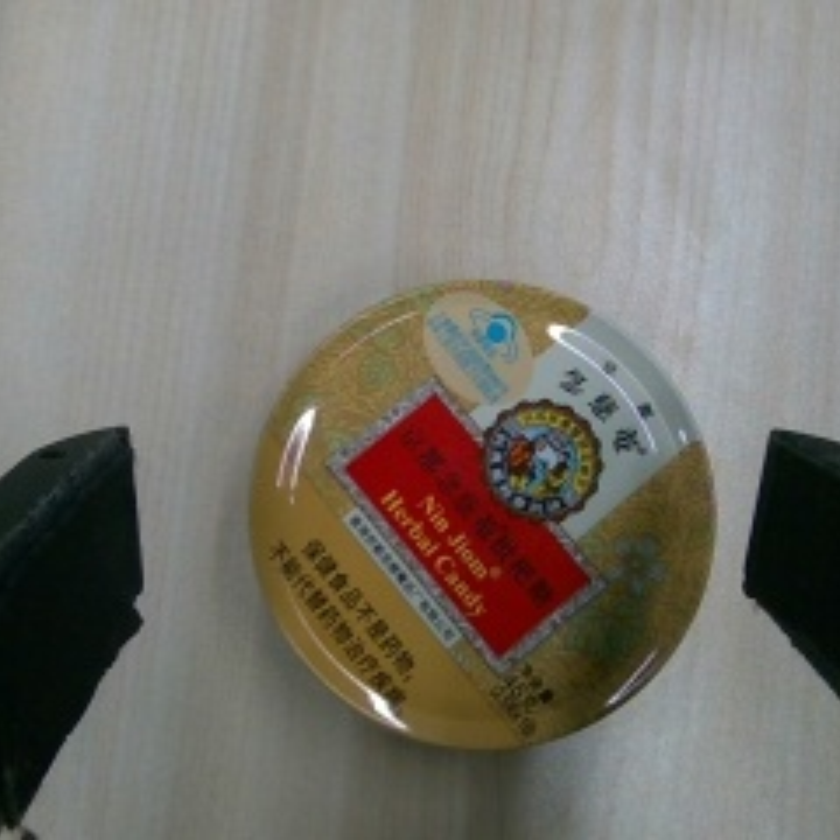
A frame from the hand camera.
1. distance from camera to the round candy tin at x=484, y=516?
11.4 cm
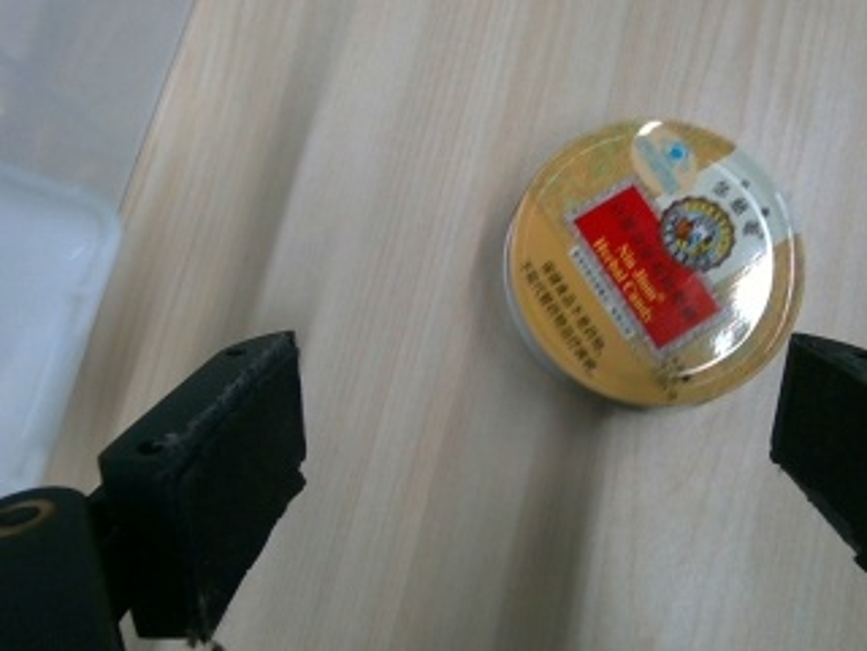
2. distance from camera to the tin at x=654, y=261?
13.9 cm
